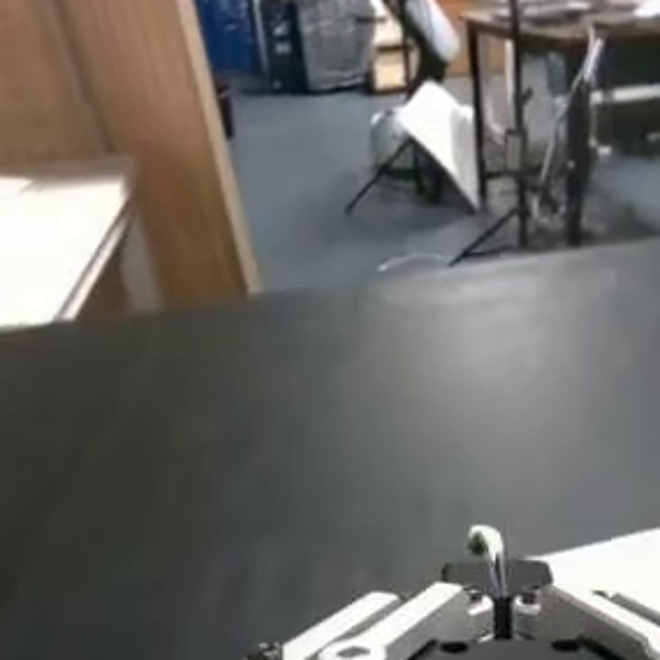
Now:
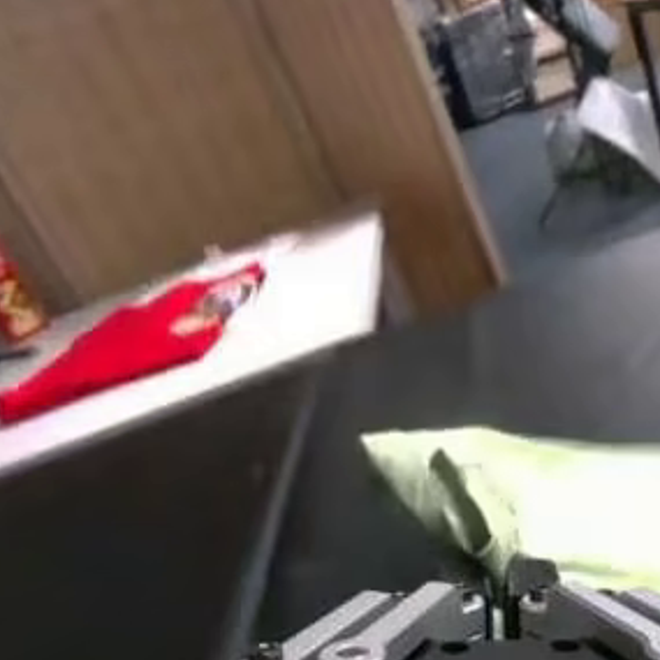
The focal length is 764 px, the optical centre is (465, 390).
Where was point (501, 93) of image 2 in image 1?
[340, 69]
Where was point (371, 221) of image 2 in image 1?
[115, 186]
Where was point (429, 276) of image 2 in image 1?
[177, 257]
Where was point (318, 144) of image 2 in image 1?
[85, 84]
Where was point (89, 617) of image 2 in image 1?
out of view
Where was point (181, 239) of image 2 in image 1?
out of view
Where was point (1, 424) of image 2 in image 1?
out of view
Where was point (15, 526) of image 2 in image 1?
out of view
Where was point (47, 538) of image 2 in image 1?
out of view
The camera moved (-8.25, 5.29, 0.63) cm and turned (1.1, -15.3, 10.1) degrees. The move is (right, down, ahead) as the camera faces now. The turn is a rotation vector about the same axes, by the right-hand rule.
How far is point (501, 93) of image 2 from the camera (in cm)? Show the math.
In image 1: (340, 69)
Lens distortion: small
Corrected for the turn = (340, 69) rotated by (-1.1, 15.3, -10.1) degrees = (493, 100)
Parallax in x = 493 - 501 = -8 px, too small to triangulate
Depth by eye ≈ 613.1 cm
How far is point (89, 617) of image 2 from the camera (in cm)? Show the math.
In image 1: out of view, so can't triangulate
Depth by eye ≈ 41.1 cm
